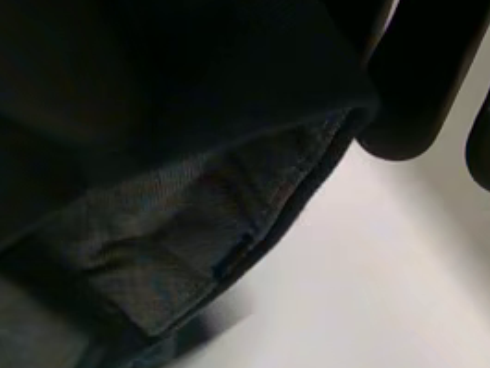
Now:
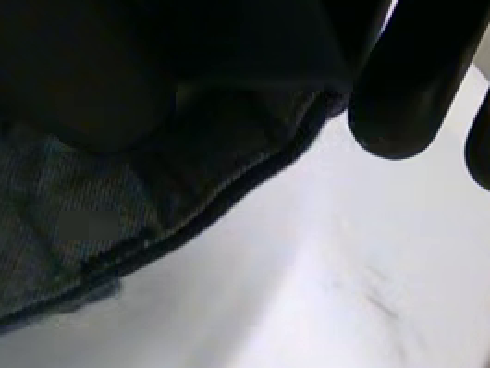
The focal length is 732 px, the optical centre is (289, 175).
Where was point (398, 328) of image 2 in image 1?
out of view
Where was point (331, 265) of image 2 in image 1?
out of view
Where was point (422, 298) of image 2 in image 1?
out of view
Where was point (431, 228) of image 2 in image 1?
out of view
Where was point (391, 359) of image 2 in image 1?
out of view
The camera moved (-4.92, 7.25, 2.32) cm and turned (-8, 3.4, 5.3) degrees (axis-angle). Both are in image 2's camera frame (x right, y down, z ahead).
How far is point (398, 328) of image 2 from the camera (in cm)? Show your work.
Same point in image 1: out of view, so can't triangulate
Depth by eye: about 30.6 cm
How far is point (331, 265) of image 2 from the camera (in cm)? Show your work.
Same point in image 1: out of view, so can't triangulate
Depth by eye: about 29.7 cm
